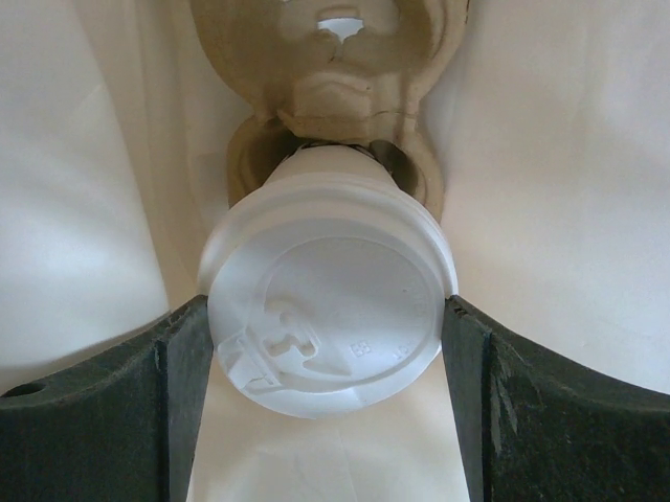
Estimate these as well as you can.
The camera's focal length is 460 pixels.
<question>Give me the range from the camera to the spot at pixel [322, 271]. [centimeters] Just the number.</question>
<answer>14.0</answer>
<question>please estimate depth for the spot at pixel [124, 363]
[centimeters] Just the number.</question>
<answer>8.8</answer>
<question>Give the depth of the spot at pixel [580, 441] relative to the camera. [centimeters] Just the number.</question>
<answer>6.5</answer>
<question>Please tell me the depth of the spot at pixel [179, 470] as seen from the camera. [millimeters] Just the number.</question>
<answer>110</answer>
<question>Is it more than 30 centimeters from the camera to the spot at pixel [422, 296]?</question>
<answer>no</answer>
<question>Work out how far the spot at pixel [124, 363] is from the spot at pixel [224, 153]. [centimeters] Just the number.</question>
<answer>18.5</answer>
